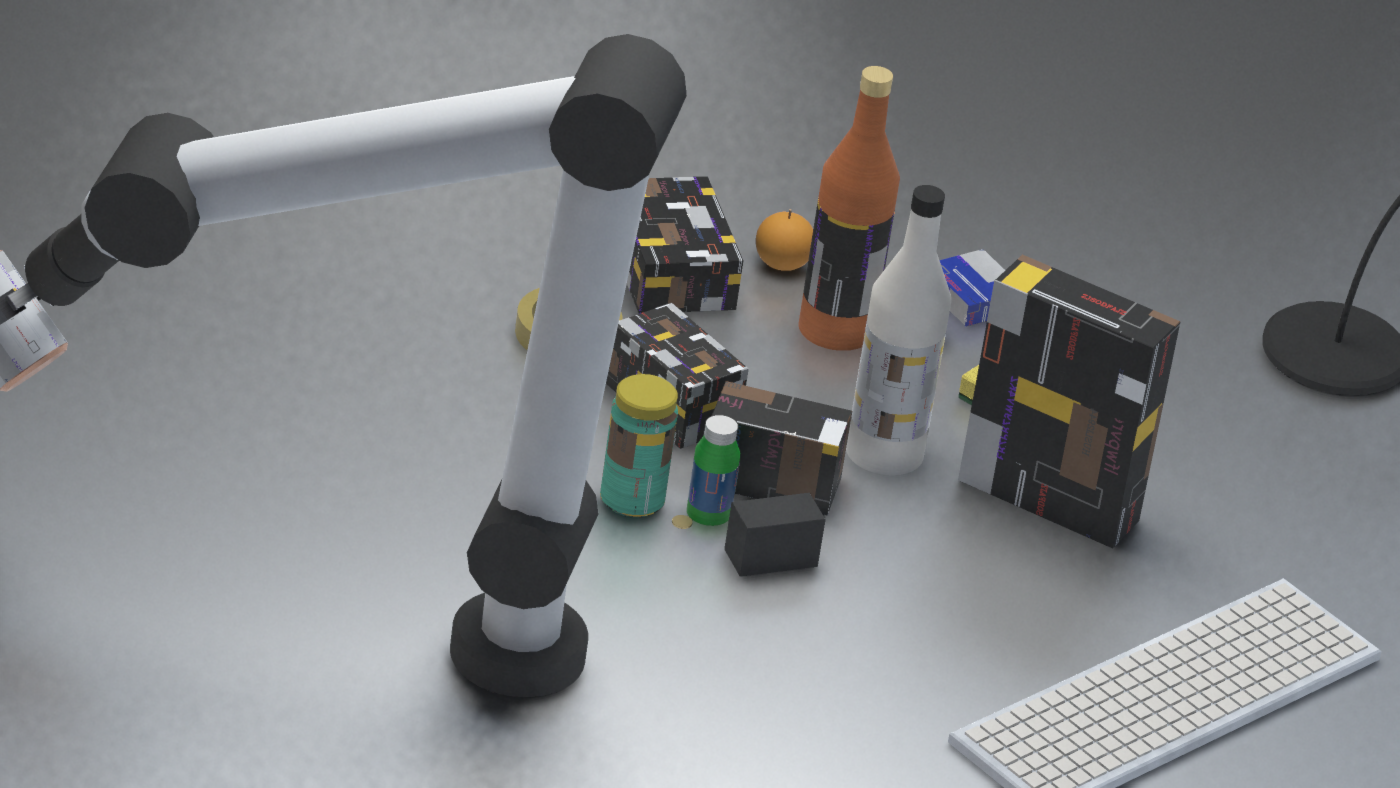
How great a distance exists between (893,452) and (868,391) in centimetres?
6.9

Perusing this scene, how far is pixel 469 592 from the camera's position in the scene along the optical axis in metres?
5.060

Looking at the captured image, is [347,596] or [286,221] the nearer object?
[347,596]

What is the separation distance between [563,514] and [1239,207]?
3.820 feet

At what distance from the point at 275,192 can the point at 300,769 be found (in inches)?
20.76

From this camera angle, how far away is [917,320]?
5182 mm

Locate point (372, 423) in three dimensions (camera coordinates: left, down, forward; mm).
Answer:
(313, 28, 5256)

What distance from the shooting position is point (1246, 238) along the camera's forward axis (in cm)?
570.2

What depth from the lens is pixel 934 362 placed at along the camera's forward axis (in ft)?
17.148

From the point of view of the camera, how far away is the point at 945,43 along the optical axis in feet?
19.507

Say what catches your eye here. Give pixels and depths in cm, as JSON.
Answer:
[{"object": "keyboard", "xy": [1168, 694], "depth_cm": 503.2}]

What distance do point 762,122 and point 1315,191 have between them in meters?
0.588

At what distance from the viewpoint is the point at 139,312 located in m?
5.358

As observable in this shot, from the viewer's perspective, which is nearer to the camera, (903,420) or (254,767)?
(254,767)

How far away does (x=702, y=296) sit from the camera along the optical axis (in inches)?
215.10

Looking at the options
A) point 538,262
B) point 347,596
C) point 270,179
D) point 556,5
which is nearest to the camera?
point 270,179

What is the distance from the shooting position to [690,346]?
5296 mm

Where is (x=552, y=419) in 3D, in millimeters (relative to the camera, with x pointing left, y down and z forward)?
(129, 22, 4789)
